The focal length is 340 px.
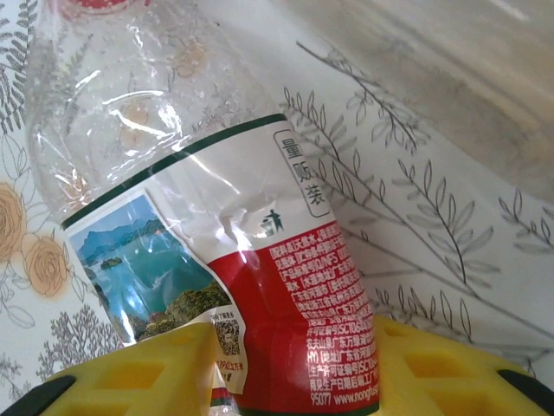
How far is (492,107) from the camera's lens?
0.299 ft

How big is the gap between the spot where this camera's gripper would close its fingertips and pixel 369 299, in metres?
0.028

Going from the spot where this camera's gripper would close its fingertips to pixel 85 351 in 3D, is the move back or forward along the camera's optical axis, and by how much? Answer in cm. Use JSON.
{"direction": "forward", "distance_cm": 5.1}

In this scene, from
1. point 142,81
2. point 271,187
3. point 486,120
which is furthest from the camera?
point 142,81

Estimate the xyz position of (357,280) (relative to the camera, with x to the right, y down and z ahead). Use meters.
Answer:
(0.018, 0.016, 0.076)

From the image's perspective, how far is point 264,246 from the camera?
71mm

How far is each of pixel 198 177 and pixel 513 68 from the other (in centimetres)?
8.8

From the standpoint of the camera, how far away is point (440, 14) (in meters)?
0.097

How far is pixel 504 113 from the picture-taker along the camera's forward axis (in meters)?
0.090

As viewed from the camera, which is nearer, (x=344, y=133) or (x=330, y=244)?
(x=330, y=244)

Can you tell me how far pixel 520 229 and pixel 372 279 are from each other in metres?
0.041

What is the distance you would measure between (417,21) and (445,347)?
0.089 metres

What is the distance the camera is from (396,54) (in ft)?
0.330

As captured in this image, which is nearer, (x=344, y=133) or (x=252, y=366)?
(x=252, y=366)

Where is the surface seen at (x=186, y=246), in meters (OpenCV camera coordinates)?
(-0.021, 0.009, 0.076)

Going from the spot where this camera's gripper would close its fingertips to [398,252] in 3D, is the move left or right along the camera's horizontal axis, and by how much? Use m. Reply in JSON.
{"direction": "right", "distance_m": 0.034}

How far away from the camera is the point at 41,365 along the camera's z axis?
0.154 meters

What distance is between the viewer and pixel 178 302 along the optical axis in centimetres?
8.2

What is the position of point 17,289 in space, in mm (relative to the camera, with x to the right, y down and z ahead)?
(-127, 39, 162)

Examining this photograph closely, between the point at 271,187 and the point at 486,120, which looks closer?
the point at 271,187

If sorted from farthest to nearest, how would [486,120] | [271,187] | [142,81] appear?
[142,81], [486,120], [271,187]

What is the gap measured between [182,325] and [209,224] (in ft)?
0.095

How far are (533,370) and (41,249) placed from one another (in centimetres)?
19.1

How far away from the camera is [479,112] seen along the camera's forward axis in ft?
0.302

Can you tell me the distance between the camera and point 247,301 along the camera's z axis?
74 mm

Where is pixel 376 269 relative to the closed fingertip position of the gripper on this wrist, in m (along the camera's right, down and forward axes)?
(0.028, -0.017, 0.008)

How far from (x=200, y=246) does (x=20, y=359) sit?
0.491 feet
